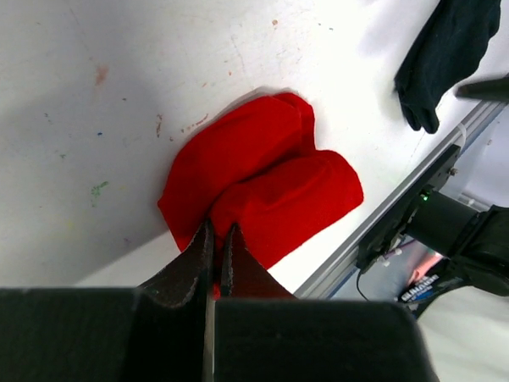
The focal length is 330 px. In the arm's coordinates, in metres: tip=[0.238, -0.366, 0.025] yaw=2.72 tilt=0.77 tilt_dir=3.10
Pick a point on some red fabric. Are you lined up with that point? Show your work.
Red fabric: pixel (251, 171)
Spot straight below the gripper: (201, 212)
Offset right in the image: about 0.020 m
Offset up in the image: about 0.022 m
Image right, in the arm's axes = (cos(yaw), sin(yaw)) = (cos(2.72), sin(2.72)) = (-0.912, 0.409)
Image up, in the arm's axes = (-sin(yaw), cos(yaw)) = (-0.409, -0.912)
Move = offset right * image right + offset up * image up = 0.020 * (-0.912, 0.409) + 0.022 * (-0.409, -0.912) = (-0.027, -0.012) m
Target = tip + move = (0.238, -0.366) + (-0.027, -0.012) = (0.211, -0.378) m
Distance to move = sqrt((-0.027)^2 + (-0.012)^2) = 0.030 m
Lined up (within 0.02 m)? 0.030 >= 0.02, so no
